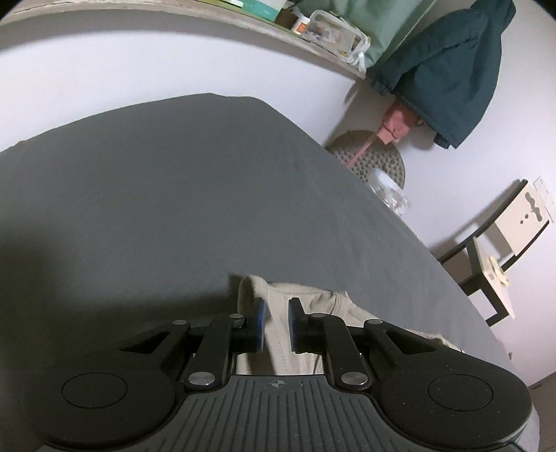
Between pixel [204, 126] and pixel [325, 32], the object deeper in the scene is pixel [325, 32].
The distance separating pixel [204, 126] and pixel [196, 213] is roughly 14.4cm.
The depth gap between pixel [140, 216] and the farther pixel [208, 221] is 3.3cm.
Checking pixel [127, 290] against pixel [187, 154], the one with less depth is pixel [127, 290].
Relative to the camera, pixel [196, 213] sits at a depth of 20.5cm.
